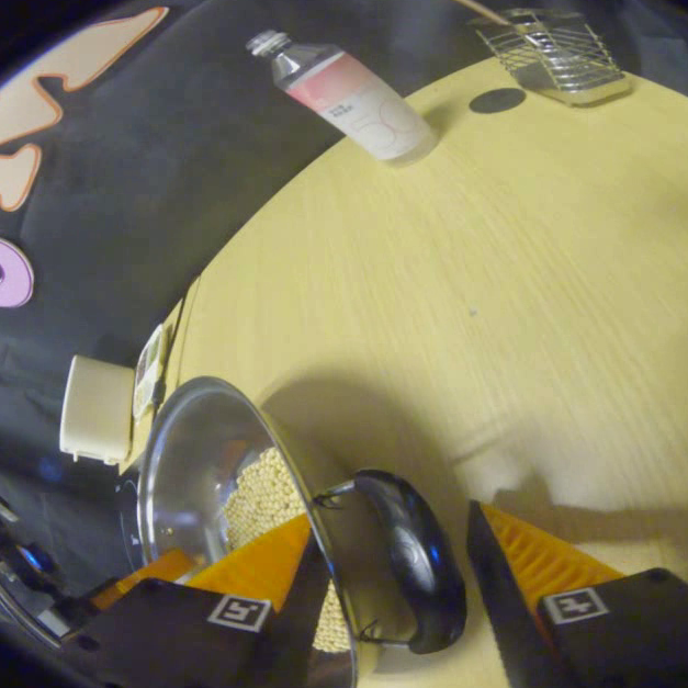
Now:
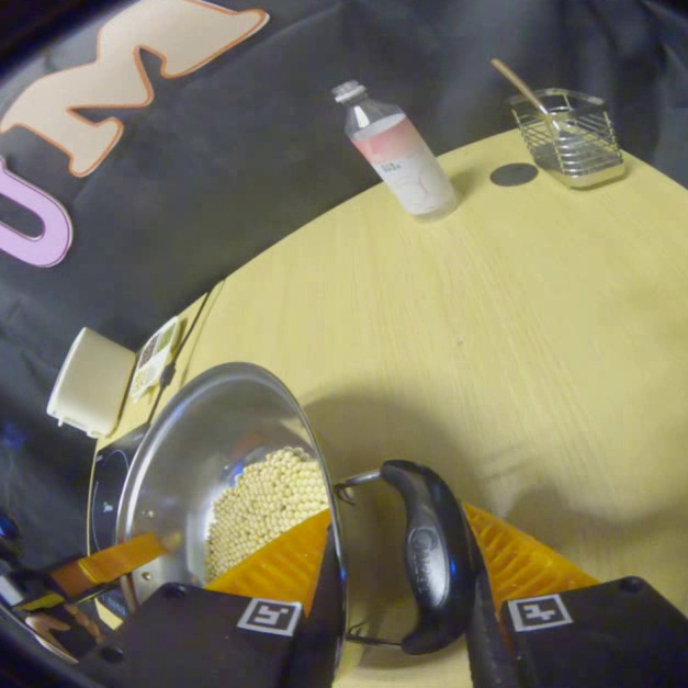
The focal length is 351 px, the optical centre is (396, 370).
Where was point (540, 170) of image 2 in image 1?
[528, 92]
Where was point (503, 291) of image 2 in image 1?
[517, 236]
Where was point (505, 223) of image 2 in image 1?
[500, 153]
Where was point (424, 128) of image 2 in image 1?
[375, 67]
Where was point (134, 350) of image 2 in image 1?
[131, 367]
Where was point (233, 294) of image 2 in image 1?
[209, 290]
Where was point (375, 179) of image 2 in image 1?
[335, 132]
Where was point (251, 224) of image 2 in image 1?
[211, 210]
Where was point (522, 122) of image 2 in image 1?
[494, 45]
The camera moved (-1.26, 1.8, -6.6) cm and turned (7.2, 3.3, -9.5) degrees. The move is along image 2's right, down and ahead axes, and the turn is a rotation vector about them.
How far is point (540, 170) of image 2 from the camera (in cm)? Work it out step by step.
In image 1: (528, 92)
Lens distortion: too large to triangulate
Depth ≈ 30.6 cm
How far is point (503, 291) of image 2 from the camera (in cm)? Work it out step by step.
In image 1: (517, 236)
Lens distortion: too large to triangulate
Depth ≈ 26.1 cm
